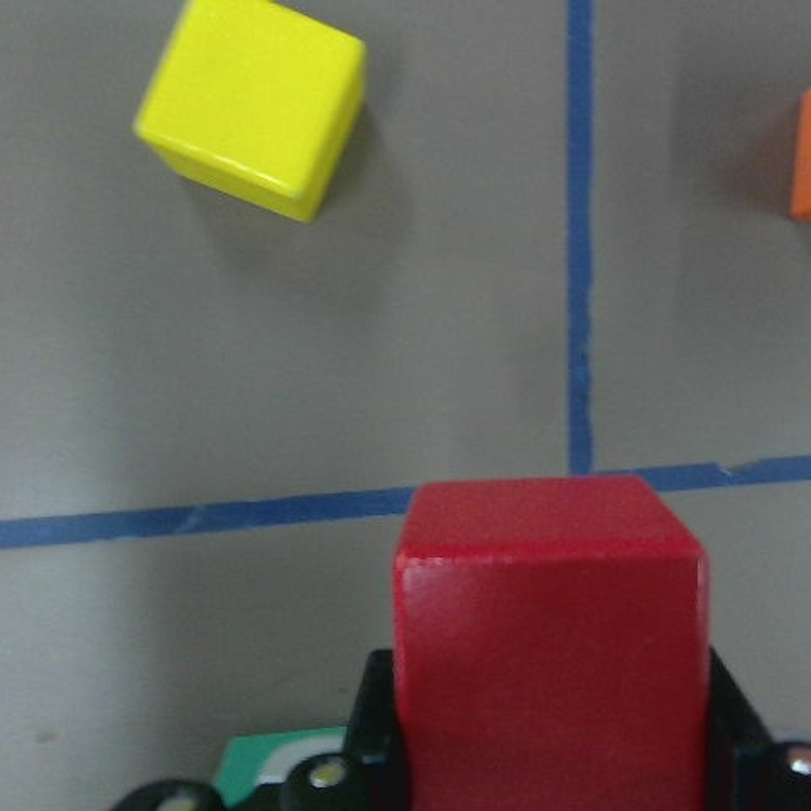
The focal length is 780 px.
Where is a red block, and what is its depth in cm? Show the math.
Location: (553, 617)
Edges: (396, 643), (707, 643)
Apparent size = 707 - 396 = 311 px
Actual size ≈ 4.9 cm
Depth = focal length × actual size / apparent size = 780 × 4.9 / 311 = 12.3 cm
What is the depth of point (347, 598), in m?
0.282
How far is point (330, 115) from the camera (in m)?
0.222
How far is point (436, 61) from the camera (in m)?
0.273
